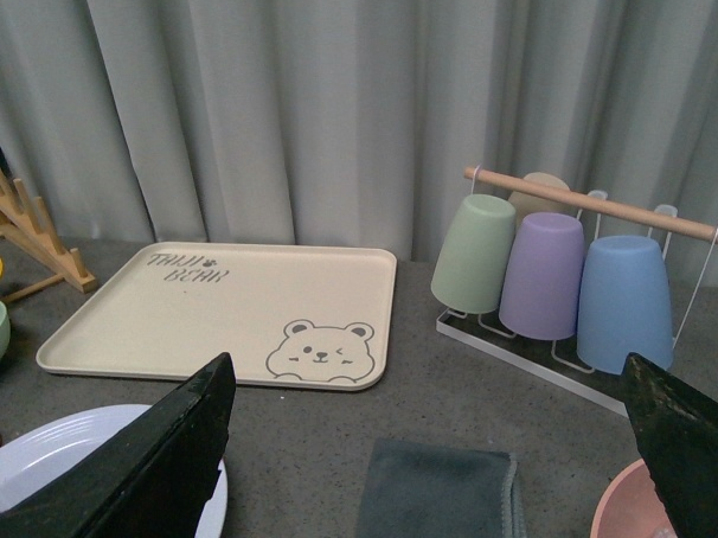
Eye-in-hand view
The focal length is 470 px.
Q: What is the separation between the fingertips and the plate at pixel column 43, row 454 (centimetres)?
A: 43.2 cm
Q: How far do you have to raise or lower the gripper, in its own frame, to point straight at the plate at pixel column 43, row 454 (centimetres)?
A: down: 26.7 cm
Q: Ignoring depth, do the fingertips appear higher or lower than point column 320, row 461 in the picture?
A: higher
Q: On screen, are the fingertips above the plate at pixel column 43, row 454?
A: yes
